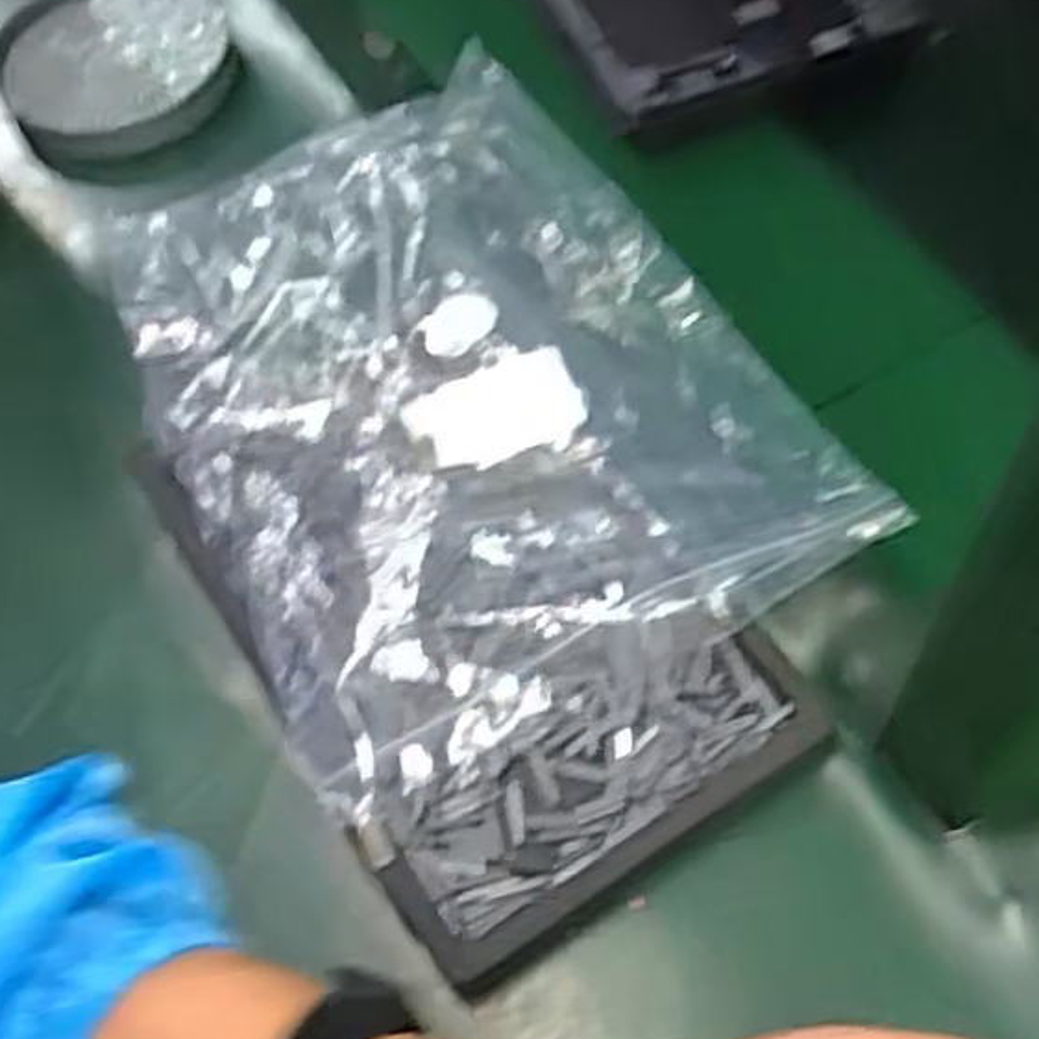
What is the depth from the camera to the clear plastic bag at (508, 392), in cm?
49.3
